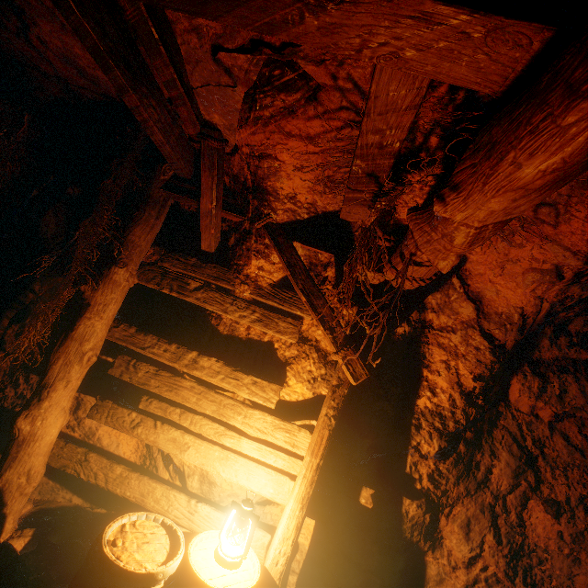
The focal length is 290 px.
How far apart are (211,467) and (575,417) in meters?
3.84

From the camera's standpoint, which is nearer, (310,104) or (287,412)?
(310,104)

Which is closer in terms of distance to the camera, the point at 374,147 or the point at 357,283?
the point at 374,147

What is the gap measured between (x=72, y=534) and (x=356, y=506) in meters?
2.98

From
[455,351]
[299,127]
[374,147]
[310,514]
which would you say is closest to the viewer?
[374,147]

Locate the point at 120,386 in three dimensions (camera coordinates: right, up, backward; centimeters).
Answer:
(-211, -113, -359)

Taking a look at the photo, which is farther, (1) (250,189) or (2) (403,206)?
(1) (250,189)

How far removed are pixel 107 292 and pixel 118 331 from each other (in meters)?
0.48

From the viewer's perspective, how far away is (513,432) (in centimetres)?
317

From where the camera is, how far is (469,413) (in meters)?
3.07

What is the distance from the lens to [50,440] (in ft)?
9.49

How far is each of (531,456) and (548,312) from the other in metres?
1.56

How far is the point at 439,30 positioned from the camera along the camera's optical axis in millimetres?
1084

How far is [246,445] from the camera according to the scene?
2.99m

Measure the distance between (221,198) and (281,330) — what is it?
154 centimetres

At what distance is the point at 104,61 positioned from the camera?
6.50 feet

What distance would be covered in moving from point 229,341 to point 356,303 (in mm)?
1471

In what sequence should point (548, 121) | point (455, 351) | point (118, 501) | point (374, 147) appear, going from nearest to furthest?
point (548, 121)
point (374, 147)
point (455, 351)
point (118, 501)

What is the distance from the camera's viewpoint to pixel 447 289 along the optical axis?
3.12 metres

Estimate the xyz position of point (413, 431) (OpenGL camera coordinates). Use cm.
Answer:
(127, -145, -311)

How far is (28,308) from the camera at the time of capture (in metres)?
3.75

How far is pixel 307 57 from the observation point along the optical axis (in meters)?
1.81

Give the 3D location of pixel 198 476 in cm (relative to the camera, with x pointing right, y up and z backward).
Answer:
(-109, -209, -337)
